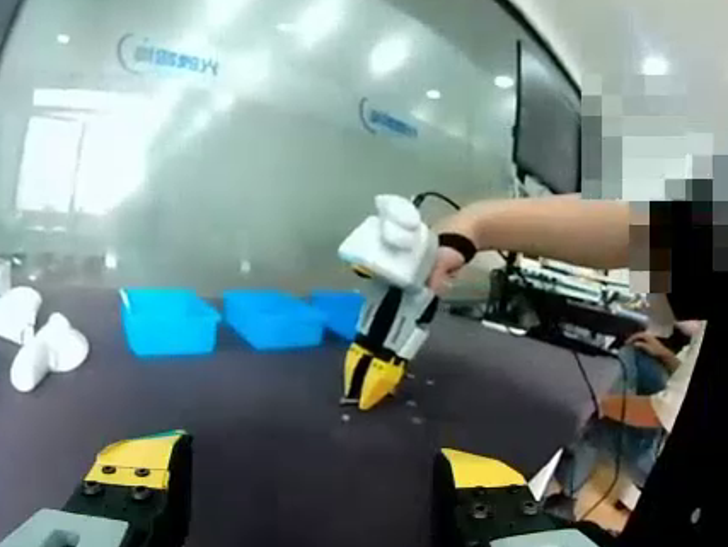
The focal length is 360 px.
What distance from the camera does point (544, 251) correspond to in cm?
35.7

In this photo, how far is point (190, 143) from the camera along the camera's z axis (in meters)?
0.668

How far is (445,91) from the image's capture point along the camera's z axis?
45.35 inches

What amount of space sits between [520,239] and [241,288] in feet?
2.105

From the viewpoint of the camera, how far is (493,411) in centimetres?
37.7

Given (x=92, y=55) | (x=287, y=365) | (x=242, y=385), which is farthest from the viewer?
(x=92, y=55)

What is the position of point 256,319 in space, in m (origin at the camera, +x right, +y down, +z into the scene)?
(-0.143, 0.061, 0.467)

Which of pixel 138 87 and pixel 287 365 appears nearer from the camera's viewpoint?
pixel 287 365

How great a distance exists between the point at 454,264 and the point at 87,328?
0.490 m

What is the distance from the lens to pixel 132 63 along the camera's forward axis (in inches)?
21.32

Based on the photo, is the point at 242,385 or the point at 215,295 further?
the point at 215,295

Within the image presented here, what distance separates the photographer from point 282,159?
814 millimetres

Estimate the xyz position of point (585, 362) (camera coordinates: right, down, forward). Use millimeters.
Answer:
(462, 172, 626)

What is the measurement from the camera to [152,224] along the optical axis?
649 millimetres

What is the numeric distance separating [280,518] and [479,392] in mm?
323

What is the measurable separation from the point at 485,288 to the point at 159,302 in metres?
1.301

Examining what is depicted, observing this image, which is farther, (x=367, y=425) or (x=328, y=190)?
(x=328, y=190)

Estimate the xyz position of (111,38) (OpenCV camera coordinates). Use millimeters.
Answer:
(-499, -507, 495)

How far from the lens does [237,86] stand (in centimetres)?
70.5

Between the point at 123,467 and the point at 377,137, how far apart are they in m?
1.027

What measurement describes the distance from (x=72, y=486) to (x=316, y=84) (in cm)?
93.4

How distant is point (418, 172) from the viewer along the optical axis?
1118mm

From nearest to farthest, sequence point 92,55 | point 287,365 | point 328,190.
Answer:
point 287,365
point 92,55
point 328,190
